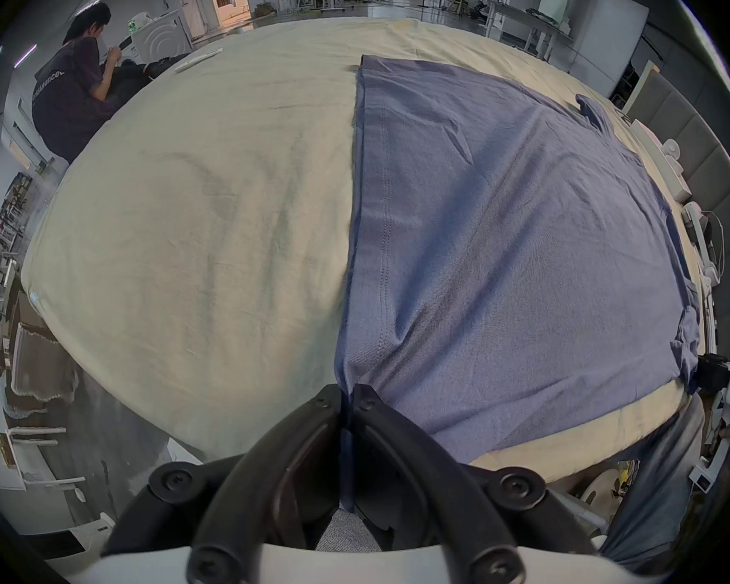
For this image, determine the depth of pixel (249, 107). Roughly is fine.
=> ~0.21 m.
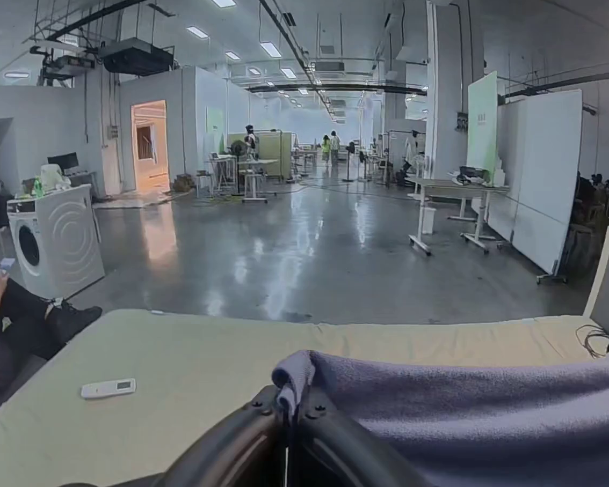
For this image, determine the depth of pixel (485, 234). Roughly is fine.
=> ~3.69 m.
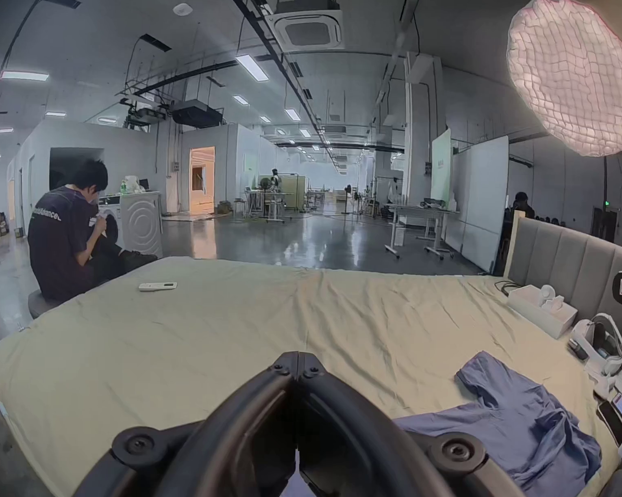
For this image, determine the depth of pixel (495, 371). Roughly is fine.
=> ~0.39 m.
